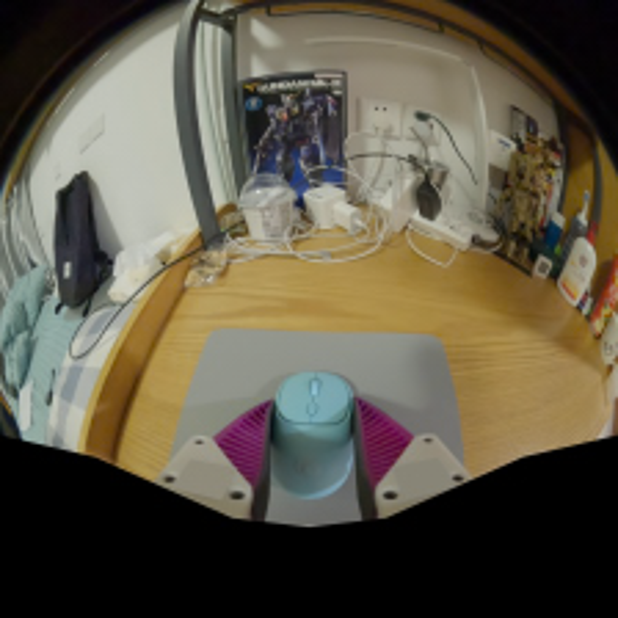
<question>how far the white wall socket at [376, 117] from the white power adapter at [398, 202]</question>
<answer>roughly 8.5 inches</answer>
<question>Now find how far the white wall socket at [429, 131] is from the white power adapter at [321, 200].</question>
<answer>Somewhere around 11.6 inches.</answer>
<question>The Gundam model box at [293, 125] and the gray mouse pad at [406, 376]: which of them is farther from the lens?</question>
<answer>The more distant is the Gundam model box.</answer>
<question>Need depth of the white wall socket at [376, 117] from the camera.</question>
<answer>Maybe 14.0 inches.</answer>
